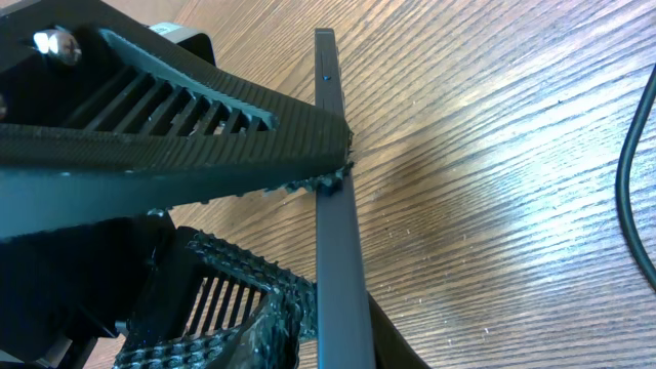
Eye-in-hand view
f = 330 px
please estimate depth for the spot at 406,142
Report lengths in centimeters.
Roughly 23.0 centimeters
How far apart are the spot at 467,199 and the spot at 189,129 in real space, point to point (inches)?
Roughly 6.8 inches
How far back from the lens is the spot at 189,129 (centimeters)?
Roughly 6.9 centimeters
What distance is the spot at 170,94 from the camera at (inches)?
Roughly 3.0 inches
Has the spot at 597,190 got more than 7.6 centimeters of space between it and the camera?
Yes
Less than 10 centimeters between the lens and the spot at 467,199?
No
